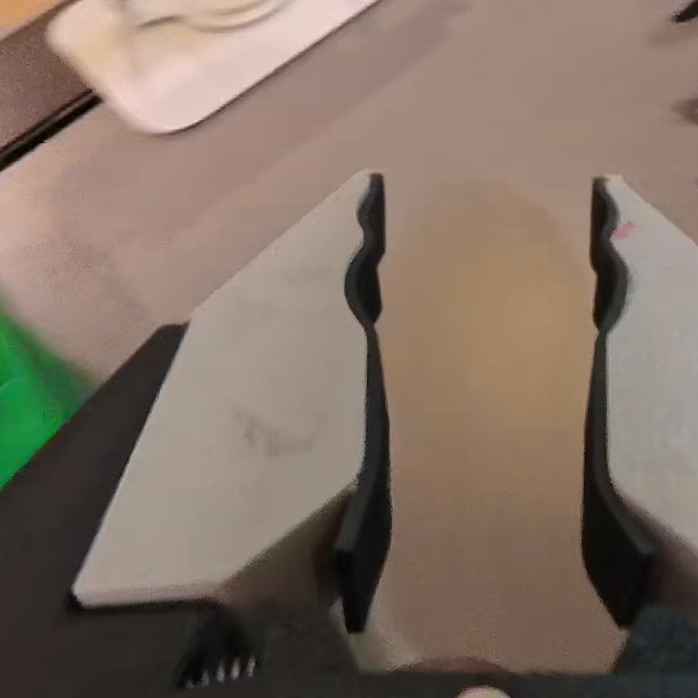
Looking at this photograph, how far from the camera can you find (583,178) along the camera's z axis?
34.8 cm

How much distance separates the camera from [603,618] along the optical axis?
0.269 m

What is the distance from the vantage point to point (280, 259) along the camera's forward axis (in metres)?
0.109

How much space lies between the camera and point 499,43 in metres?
0.403

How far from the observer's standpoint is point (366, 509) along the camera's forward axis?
76 mm

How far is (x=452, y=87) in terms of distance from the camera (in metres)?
0.399

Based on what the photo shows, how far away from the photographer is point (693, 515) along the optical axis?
6.7cm

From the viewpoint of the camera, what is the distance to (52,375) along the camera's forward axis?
326 mm
